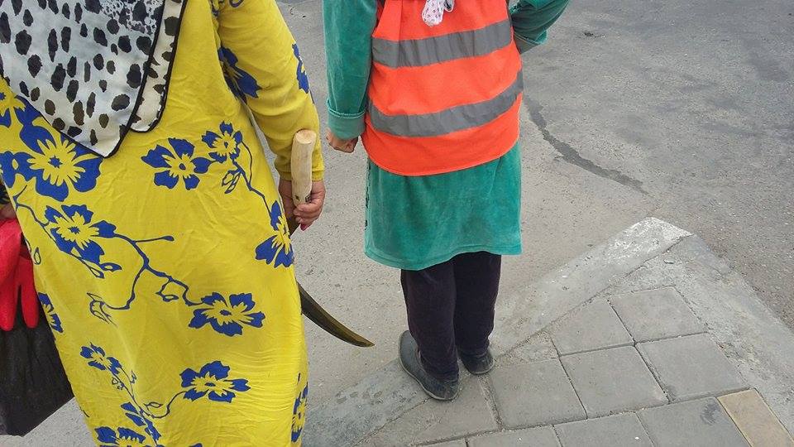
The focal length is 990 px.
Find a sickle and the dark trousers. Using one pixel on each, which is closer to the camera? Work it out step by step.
Sickle: at (298, 198), depth ≈ 213.6 cm
Dark trousers: at (452, 310), depth ≈ 256.6 cm
Compare the depths: 213.6 < 256.6
Answer: sickle
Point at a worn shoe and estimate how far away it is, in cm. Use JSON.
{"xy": [423, 375], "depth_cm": 277.3}
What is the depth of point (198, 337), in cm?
204.6
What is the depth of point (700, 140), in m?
4.043
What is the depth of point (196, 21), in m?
1.776
